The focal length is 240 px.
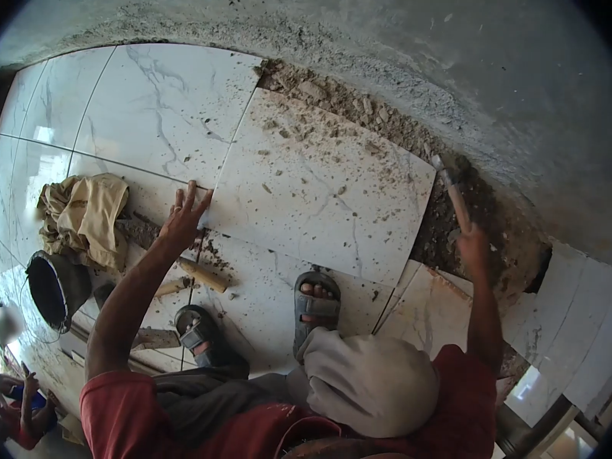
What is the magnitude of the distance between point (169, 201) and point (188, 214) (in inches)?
3.84

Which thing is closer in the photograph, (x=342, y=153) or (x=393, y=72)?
(x=393, y=72)

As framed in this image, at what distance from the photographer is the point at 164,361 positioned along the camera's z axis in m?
0.535

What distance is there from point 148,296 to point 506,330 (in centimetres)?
133.1

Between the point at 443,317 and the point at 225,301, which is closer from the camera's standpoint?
the point at 225,301

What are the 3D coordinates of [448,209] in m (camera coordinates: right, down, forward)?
(0.423, -0.064, 0.606)

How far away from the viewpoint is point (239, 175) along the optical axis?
1.588 feet

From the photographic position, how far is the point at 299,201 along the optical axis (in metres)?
0.511

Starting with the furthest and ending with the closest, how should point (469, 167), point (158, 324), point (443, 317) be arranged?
point (443, 317)
point (469, 167)
point (158, 324)

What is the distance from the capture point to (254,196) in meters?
0.495

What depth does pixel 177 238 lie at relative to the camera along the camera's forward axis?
392 millimetres

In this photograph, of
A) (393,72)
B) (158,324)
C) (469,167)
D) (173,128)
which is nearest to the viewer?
(393,72)

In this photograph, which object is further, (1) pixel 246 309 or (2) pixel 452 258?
(2) pixel 452 258

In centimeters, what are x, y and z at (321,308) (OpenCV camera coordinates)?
(3.5, 17.7, 50.9)

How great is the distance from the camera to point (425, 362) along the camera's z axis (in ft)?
0.643

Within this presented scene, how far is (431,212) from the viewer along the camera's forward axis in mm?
586

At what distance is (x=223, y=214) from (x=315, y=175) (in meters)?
0.217

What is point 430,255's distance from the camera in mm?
600

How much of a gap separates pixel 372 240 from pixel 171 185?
493 mm

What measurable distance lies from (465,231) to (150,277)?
2.114 feet

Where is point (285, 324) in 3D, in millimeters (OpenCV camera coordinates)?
(-53, 245, 571)

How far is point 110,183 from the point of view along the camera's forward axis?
405mm

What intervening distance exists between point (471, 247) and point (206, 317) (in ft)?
2.159
